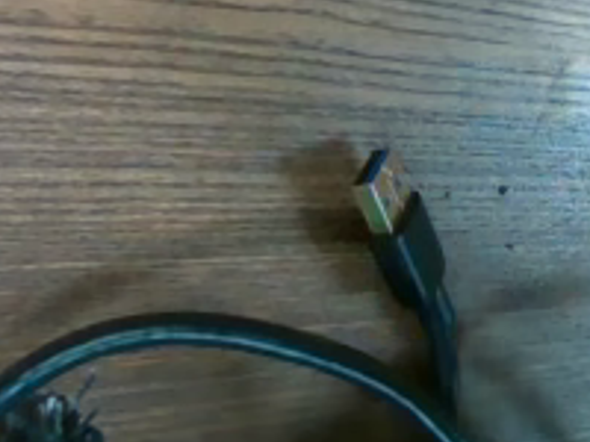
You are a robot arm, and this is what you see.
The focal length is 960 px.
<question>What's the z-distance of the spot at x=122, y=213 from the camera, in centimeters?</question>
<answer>Roughly 17.9 centimeters from the viewpoint.</answer>
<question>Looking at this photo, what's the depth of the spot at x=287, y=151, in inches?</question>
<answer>Its depth is about 7.4 inches.</answer>
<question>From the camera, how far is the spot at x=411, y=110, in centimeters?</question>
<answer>Roughly 19.4 centimeters from the viewpoint.</answer>
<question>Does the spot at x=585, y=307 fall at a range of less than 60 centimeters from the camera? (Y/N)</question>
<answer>Y</answer>
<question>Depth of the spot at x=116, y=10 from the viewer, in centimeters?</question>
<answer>Looks like 16.9 centimeters.</answer>
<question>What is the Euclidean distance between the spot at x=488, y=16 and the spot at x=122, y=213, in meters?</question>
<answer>Straight line: 0.080 meters.</answer>
